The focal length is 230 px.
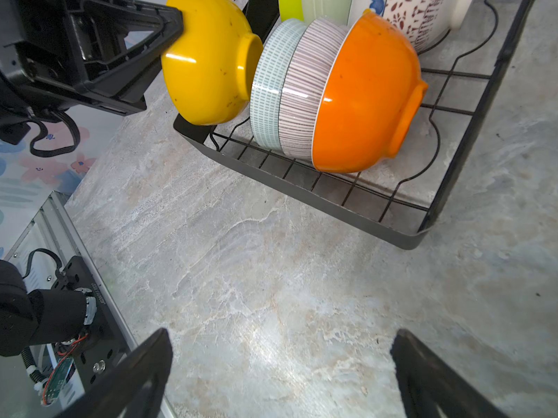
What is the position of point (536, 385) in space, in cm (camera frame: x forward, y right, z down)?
(15.6, 17.6, 11.2)

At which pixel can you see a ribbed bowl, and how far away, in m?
[304, 90], 0.180 m

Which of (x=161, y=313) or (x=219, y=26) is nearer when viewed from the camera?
(x=219, y=26)

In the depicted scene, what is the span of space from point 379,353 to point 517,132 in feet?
0.713

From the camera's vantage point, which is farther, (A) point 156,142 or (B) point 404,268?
(A) point 156,142

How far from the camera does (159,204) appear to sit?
1.214 feet

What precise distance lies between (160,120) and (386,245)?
43.3 cm

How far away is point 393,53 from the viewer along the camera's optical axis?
0.161 meters

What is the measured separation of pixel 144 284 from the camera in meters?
0.332

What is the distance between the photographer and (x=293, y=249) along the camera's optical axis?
10.13 inches

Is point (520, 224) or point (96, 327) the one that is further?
point (96, 327)

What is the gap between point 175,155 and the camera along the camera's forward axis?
393mm

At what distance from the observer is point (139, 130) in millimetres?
462

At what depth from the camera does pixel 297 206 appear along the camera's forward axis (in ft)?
0.891

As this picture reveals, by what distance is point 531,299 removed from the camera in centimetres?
16.8

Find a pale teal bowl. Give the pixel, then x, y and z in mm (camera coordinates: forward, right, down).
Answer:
(270,84), at (191, -6, -95)

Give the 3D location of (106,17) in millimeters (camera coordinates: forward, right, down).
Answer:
(182, -131, -137)

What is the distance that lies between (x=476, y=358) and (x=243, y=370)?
0.663 feet

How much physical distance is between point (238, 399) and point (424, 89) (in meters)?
0.302
